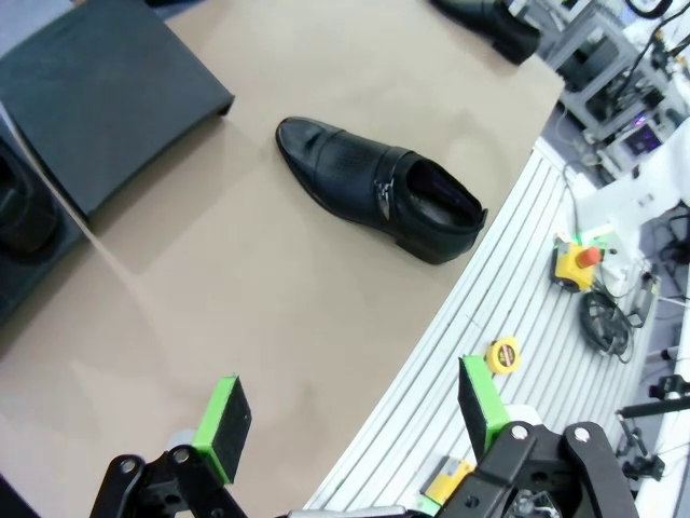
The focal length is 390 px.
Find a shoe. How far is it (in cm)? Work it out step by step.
Location: (389, 189)
Opposite edges: (356, 222), (395, 147)
Span in pixels = sqrt((395 - 356)**2 + (222 - 147)**2) = 85 px
Physical span ~ 9.8 cm
Depth = focal length * physical span / span in pixels = 390 * 9.8 / 85 = 45.0 cm
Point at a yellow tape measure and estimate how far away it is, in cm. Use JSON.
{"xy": [504, 355], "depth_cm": 61.9}
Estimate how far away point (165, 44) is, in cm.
37.6
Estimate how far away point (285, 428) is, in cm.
37.9
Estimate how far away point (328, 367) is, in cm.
41.3
